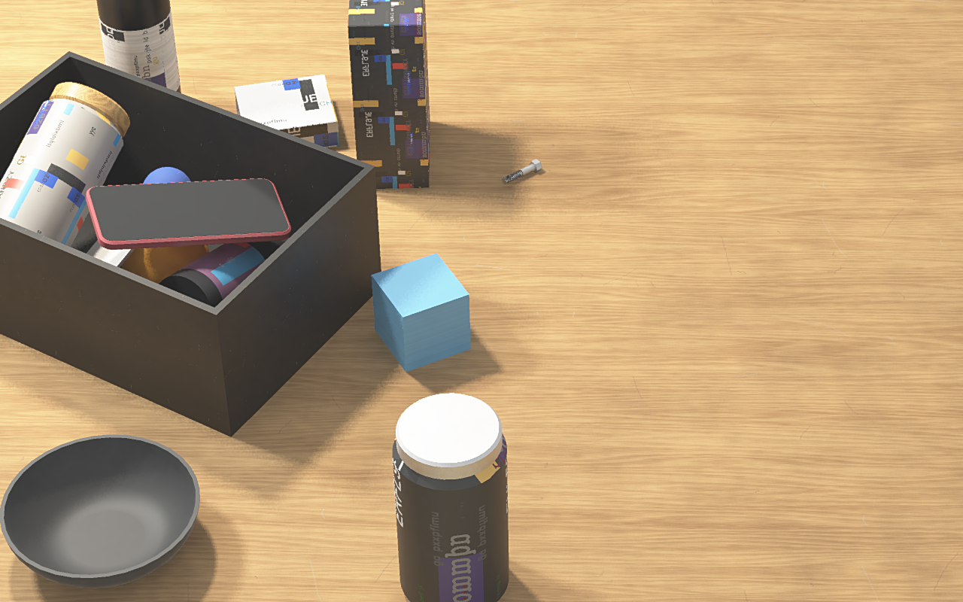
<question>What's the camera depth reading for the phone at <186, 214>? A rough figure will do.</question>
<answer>1.8 m</answer>
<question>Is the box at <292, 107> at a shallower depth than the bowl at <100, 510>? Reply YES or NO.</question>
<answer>NO</answer>
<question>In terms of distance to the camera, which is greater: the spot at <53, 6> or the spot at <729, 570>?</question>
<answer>The spot at <53, 6></answer>
